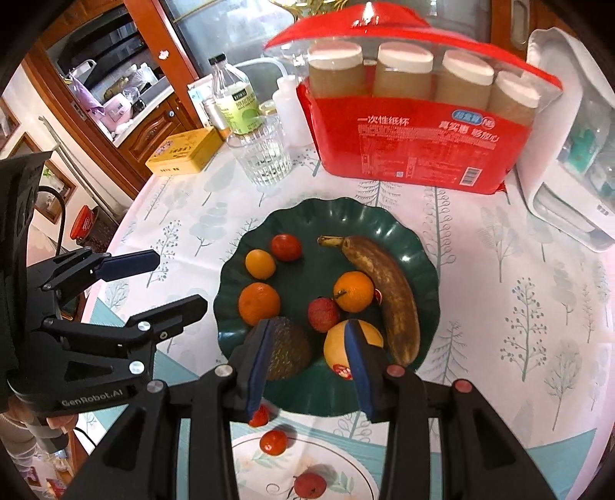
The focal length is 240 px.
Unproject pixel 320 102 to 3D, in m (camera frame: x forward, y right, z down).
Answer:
(0.201, 0.012, -0.167)

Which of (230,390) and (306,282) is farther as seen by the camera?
(306,282)

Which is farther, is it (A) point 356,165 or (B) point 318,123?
(A) point 356,165

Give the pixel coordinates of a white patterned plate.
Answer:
(357,472)

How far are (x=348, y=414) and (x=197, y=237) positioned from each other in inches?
12.70

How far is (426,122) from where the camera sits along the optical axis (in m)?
0.191

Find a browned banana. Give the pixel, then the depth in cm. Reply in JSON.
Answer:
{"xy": [388, 295], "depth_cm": 20.9}

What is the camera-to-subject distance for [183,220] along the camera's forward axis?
368mm

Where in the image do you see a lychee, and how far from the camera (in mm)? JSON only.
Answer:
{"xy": [322, 314], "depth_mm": 215}

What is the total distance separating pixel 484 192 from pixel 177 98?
5.522ft

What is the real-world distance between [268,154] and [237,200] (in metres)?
0.092

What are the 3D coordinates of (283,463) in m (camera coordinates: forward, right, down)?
(0.187, -0.027, 0.217)

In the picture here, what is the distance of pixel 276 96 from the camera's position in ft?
1.001

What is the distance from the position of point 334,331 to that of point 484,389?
18.7 cm

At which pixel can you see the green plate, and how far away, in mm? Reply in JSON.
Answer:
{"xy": [398, 240], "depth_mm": 248}

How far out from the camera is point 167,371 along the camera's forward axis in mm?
257

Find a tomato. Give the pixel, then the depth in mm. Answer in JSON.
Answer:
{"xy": [286, 247], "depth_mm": 262}

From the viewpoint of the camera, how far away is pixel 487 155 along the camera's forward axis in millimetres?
196

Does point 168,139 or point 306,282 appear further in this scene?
point 168,139

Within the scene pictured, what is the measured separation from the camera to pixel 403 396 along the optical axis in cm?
6.3

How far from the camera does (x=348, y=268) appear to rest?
25.9cm

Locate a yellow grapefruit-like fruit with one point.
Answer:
(338, 346)

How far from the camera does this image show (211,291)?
29.4 centimetres
